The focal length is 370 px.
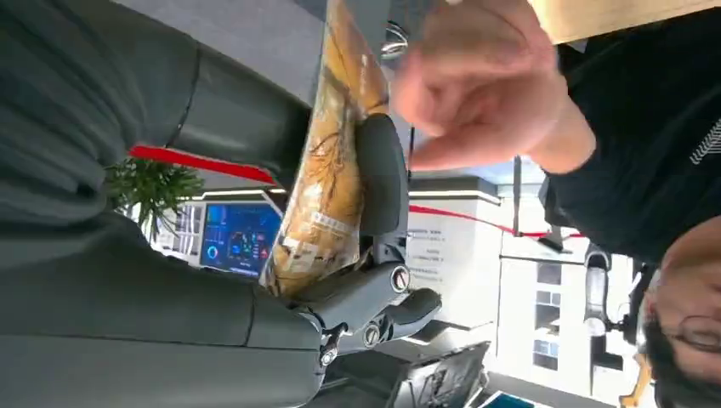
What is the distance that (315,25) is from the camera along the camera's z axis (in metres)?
1.731
